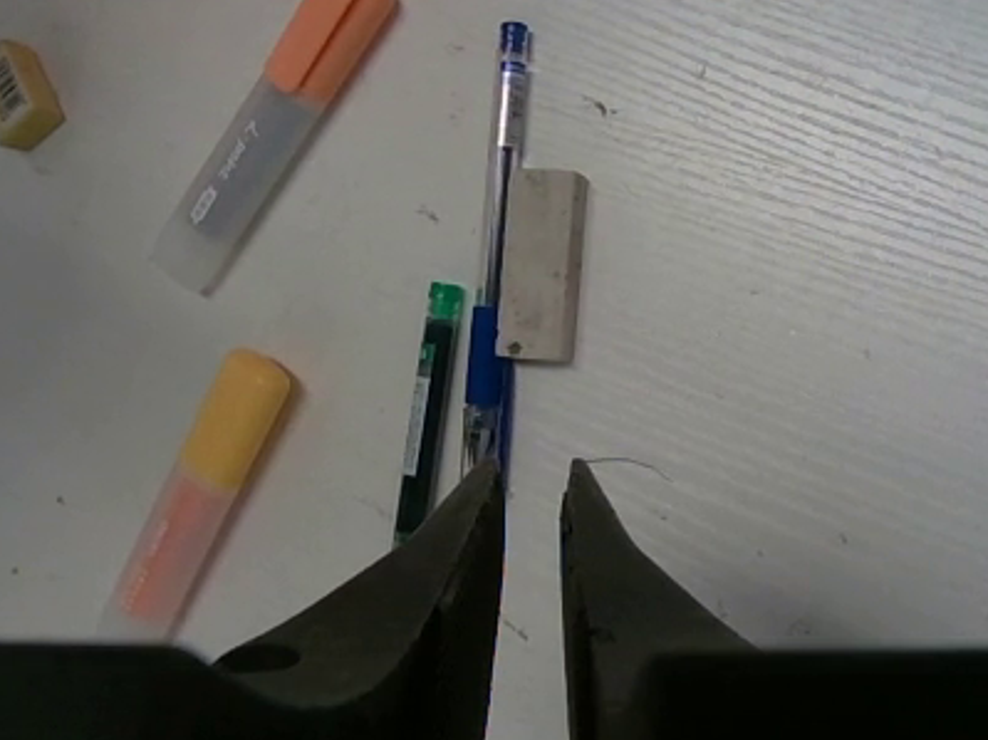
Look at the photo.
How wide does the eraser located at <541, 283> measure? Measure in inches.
0.9

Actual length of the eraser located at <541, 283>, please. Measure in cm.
5.4

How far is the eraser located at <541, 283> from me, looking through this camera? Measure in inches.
10.9

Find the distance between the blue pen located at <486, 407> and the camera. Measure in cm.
28.7

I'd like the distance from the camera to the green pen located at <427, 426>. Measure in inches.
11.6

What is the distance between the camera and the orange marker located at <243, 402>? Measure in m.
0.304

